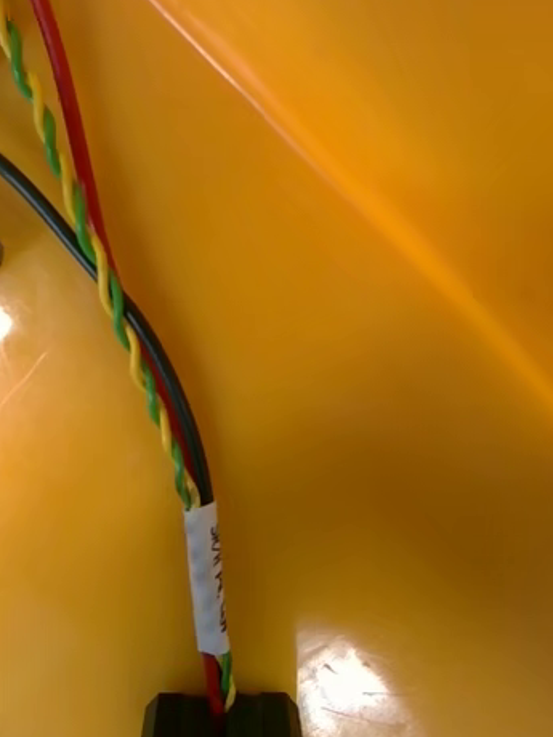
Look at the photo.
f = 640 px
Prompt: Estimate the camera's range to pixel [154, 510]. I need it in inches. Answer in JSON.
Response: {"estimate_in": 3.4}

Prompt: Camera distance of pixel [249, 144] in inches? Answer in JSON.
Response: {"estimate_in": 2.9}

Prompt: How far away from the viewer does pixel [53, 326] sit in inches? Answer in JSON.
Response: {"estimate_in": 3.1}

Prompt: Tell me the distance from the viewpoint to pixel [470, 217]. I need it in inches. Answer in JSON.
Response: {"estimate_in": 3.1}

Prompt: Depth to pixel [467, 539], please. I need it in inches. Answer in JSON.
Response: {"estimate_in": 3.5}

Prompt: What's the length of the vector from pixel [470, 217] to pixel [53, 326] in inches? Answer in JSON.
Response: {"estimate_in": 2.1}

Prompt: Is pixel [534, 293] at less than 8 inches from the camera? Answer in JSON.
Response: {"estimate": true}

